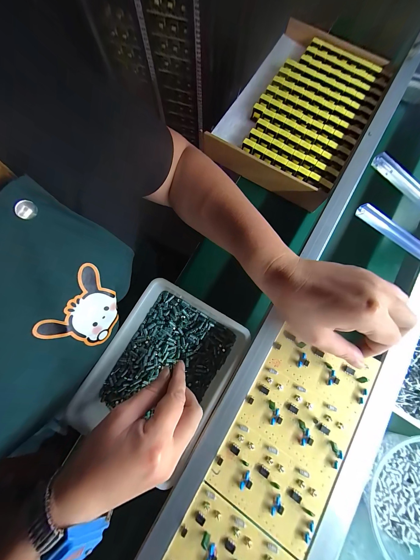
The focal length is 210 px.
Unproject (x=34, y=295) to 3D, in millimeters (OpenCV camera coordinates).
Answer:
(-148, 13, 173)

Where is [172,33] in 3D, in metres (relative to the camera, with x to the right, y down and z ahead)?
(-0.105, -0.687, 0.571)

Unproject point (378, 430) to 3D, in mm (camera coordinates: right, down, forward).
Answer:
(174, 156, 212)

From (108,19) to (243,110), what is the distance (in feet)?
1.935

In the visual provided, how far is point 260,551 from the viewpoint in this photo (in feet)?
0.642

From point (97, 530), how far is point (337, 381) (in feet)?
0.843

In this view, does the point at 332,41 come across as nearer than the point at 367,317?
No

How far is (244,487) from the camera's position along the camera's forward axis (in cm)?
21.0

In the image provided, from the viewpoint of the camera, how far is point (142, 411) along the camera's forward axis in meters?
0.196

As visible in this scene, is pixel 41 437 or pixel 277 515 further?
pixel 41 437

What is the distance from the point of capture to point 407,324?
0.179 meters

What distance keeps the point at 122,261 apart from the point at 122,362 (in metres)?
0.139

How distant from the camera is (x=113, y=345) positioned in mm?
261

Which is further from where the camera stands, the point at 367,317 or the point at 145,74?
the point at 145,74

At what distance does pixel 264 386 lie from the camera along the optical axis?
235 mm

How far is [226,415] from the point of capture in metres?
0.234

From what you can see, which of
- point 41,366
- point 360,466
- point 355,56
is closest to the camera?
point 41,366

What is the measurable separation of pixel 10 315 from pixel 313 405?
0.985 feet

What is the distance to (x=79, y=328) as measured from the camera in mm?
200

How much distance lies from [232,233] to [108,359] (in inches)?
8.78

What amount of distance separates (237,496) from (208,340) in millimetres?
160

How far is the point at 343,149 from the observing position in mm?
345

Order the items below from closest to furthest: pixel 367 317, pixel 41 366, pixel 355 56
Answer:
pixel 367 317, pixel 41 366, pixel 355 56
